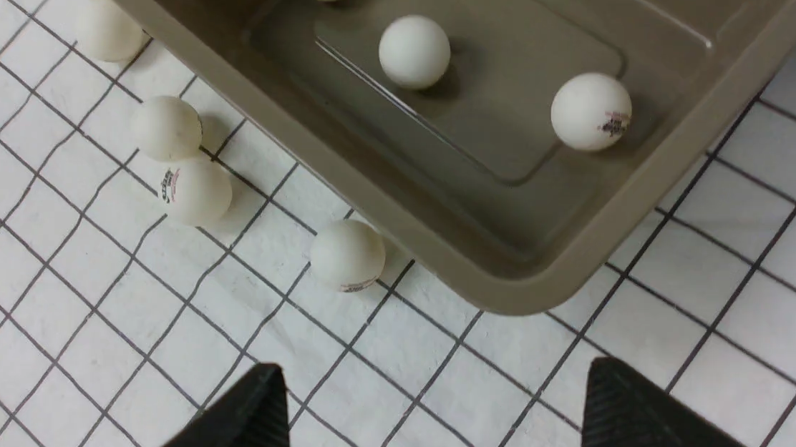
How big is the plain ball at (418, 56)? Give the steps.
Actual span ≈ 4.0 cm
Edges: (388, 26), (440, 77)
Span in the image = √((440 − 388)² + (77 − 26)²) = 73 px
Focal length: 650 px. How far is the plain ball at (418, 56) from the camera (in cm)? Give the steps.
Depth = focal length × actual span / span in the image = 650 × 4.0 / 73 = 35.6 cm
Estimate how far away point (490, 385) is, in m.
0.339
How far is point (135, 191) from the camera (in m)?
0.406
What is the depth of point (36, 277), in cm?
40.7
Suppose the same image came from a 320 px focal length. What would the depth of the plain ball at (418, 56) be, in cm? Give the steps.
Depth = focal length × actual span / span in the image = 320 × 4.0 / 73 = 17.5 cm
